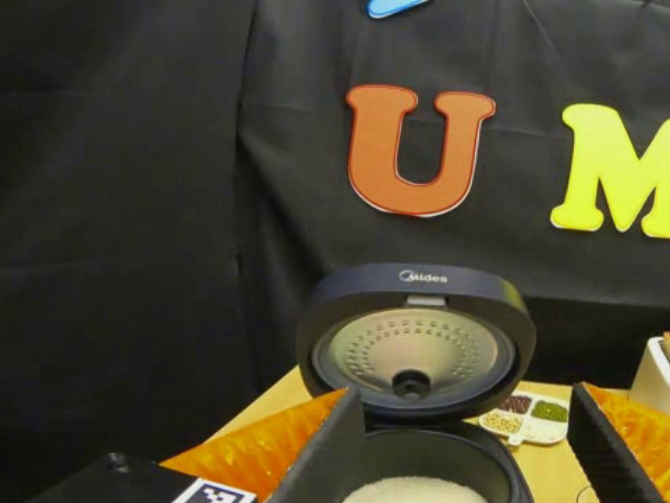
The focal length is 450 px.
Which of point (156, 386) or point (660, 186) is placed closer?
point (660, 186)

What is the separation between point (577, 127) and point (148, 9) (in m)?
0.90

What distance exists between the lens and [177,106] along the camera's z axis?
82.2 cm

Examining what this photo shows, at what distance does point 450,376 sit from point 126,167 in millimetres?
701

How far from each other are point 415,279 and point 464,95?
0.63 metres

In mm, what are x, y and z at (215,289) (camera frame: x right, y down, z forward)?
(-280, 101, 996)

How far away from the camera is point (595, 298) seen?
0.79 m

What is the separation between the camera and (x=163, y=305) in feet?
2.96

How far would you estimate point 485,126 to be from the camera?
805mm

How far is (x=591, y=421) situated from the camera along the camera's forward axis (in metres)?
0.11

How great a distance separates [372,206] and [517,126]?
0.35 meters

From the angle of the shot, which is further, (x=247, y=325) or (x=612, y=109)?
(x=247, y=325)

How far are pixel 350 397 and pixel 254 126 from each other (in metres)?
0.89

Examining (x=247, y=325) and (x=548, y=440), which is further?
(x=247, y=325)

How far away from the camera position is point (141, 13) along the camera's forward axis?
0.68 meters

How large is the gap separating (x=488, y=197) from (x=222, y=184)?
1.872 feet

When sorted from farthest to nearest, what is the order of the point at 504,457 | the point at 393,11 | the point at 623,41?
the point at 393,11, the point at 623,41, the point at 504,457

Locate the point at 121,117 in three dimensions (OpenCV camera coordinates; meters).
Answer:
(-0.427, -0.256, 0.742)

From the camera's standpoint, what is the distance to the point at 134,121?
2.506ft

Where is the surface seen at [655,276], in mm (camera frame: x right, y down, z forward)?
(638, 78, 731)

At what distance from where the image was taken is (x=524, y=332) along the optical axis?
1.131 feet

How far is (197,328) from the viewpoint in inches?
38.28

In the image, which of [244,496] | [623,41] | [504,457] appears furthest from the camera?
[623,41]
